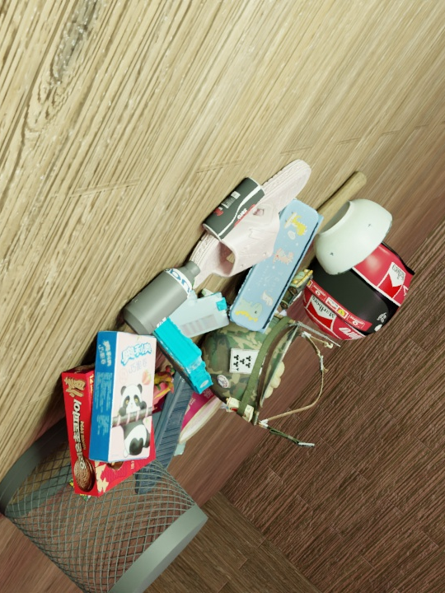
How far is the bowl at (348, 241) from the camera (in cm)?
135.3
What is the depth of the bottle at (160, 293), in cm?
91.8
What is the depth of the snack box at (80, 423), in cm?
96.2
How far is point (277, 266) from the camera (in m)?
1.138
